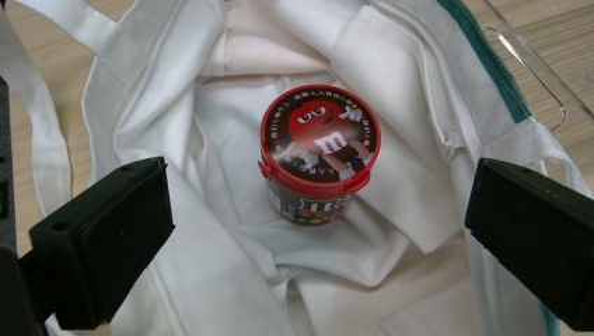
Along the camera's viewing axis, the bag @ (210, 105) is 10.1 inches out.
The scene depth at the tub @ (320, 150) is 6.1 inches.
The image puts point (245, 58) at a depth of 9.8 inches.
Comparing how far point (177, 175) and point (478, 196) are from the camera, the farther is point (177, 175).
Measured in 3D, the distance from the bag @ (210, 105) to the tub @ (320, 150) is 5.5 inches.
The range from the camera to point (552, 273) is 2.7 inches.
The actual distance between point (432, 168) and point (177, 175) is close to 7.1 inches.
